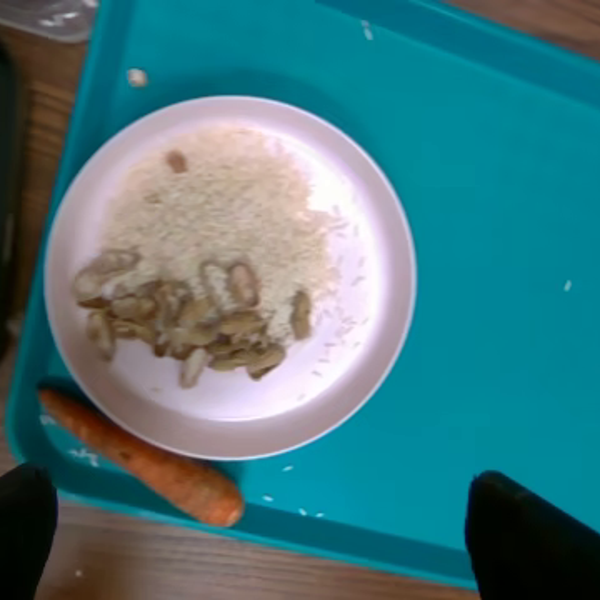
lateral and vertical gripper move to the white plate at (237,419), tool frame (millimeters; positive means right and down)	(-14, 122)
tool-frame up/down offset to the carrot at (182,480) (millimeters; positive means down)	142
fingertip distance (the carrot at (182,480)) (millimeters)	209
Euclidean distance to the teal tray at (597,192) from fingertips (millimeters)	294
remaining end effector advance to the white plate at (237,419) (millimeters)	175
